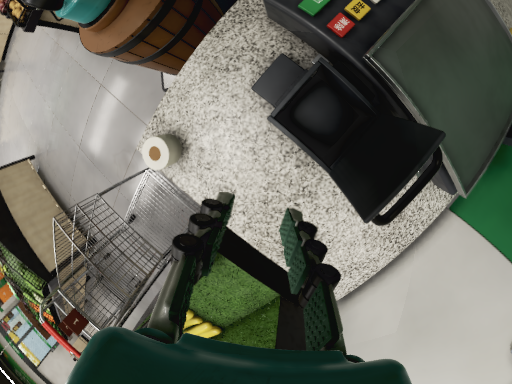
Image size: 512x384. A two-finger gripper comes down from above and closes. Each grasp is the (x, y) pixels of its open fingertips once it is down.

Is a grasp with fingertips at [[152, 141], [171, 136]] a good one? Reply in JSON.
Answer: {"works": false, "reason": "too_narrow"}

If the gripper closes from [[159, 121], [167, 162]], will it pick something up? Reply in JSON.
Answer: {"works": false, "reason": "finger_hits_object"}

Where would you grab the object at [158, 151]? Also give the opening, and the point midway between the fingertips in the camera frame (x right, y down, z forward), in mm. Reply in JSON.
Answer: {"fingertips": [[158, 130], [170, 171]], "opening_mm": 84, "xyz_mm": [-179, -80, 370]}

